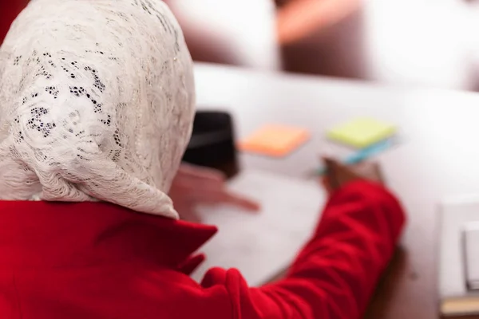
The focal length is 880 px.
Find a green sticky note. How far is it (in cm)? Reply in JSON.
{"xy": [362, 132], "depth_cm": 127.0}
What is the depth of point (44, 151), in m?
0.765
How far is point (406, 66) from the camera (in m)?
1.188
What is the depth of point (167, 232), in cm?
87.6
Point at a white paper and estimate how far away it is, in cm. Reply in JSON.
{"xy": [263, 228], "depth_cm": 111.1}
